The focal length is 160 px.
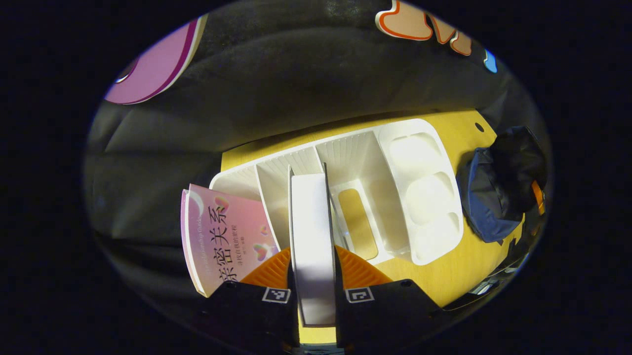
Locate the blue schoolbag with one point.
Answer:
(493, 197)

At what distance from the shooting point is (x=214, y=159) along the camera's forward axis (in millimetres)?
441

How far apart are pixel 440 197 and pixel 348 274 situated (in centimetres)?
19.5

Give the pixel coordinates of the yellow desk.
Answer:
(444, 276)

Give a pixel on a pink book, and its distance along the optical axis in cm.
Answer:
(222, 231), 17.1 cm

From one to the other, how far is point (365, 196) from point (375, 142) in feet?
0.604

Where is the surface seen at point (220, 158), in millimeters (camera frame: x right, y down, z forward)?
(-331, -84, 468)

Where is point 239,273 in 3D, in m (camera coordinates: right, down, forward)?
(-0.105, 0.147, 0.161)

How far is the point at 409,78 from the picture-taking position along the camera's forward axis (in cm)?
20.7

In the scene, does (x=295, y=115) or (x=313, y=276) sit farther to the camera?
(x=295, y=115)

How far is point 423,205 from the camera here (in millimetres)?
184

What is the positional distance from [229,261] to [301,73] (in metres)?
0.312

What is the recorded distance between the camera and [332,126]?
432 millimetres

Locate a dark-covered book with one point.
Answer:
[311,236]

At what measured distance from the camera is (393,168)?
193mm

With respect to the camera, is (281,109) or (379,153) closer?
(379,153)

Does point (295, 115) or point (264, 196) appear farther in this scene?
point (295, 115)

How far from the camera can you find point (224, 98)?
0.183 meters

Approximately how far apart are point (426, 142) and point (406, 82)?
0.538 feet

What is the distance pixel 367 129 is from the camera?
0.202 m

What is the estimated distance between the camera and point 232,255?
0.552ft

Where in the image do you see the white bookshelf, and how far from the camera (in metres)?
(395,197), 0.201 metres
